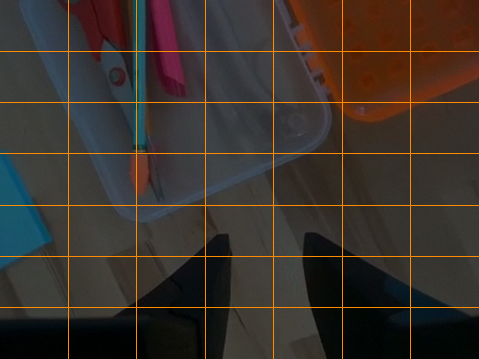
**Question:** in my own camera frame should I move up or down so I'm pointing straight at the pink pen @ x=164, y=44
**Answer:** up

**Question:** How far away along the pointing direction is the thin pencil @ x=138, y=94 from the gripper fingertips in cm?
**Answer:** 11.4 cm

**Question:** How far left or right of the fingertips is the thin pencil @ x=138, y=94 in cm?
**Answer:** left 7.2 cm

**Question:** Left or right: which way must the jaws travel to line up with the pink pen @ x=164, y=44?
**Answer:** left

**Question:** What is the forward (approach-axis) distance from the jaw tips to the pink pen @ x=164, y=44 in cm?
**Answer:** 12.1 cm

